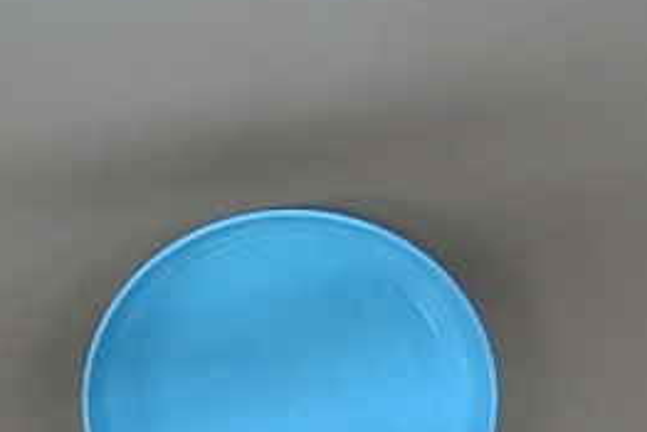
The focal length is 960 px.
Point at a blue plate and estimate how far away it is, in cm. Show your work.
Position in the image: (295, 398)
Edge pixels: (85, 399), (495, 399)
Apparent span = 495 − 85 = 410 px
Actual span ≈ 19.6 cm
Depth = focal length × actual span / apparent span = 960 × 19.6 / 410 = 45.9 cm
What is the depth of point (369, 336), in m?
0.47
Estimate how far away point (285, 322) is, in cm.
46.4
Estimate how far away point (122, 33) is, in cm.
43.3
